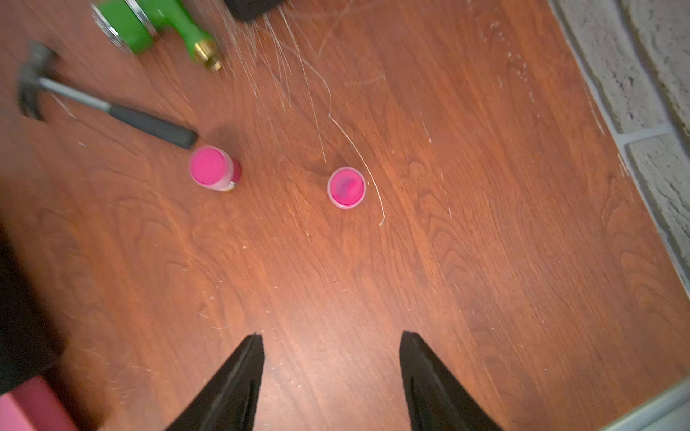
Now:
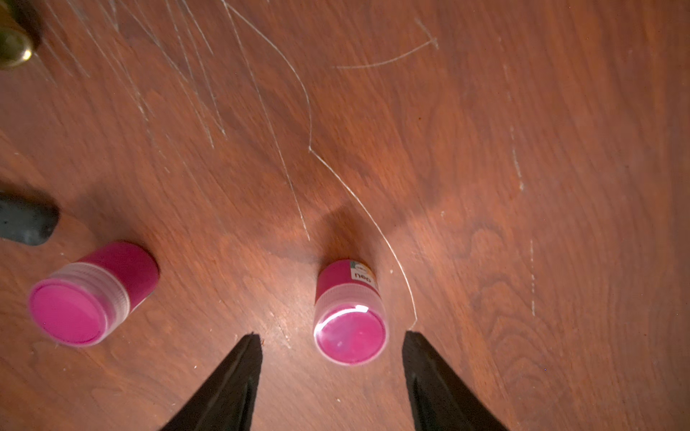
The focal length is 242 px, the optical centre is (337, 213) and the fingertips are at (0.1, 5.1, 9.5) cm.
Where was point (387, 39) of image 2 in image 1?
[364, 74]
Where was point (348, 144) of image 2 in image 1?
[347, 115]
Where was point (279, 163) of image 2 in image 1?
[314, 122]
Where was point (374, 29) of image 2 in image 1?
[359, 70]
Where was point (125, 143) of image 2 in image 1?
[243, 107]
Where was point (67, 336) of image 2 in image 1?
[201, 179]
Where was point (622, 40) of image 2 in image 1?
[458, 82]
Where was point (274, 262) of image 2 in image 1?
[305, 173]
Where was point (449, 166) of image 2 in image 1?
[394, 128]
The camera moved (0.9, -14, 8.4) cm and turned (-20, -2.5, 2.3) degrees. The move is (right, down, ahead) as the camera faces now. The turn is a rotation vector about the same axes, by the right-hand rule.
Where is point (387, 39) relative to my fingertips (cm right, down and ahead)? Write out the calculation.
Match in image 1: (364, 74)
Lens distortion: small, but non-square pixels can throw off triangulation
Estimated depth ≈ 10.0 cm
Right of the camera ≈ 2.1 cm
Down from the camera ≈ -6.7 cm
Offset = (right, down, depth) - fingertips = (2.1, -6.7, 10.0) - (0.1, 5.1, 9.5) = (2.0, -11.8, 0.5) cm
If I closed now, would that point be between the fingertips? no
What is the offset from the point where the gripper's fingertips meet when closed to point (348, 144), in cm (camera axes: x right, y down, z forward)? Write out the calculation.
Match in image 1: (347, 115)
Lens distortion: small, but non-square pixels can throw off triangulation
Estimated depth ≈ 11.2 cm
Right of the camera ≈ 0.5 cm
Down from the camera ≈ -3.0 cm
Offset = (right, down, depth) - fingertips = (0.5, -3.0, 11.2) - (0.1, 5.1, 9.5) = (0.4, -8.1, 1.7) cm
If I closed now, would that point be between the fingertips? no
